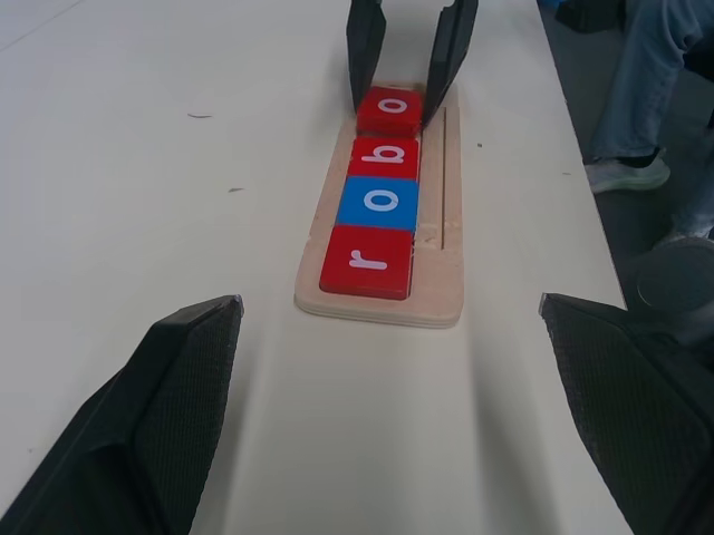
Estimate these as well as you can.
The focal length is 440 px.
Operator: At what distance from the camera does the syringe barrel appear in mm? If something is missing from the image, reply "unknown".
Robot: unknown
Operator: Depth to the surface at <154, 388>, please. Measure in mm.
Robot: Roughly 64 mm from the viewpoint.
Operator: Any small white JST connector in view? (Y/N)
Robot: N.
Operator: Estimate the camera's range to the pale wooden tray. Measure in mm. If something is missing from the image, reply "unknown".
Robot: The camera is 207 mm from the pale wooden tray.
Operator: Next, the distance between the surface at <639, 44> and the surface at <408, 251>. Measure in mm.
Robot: Just about 1077 mm.
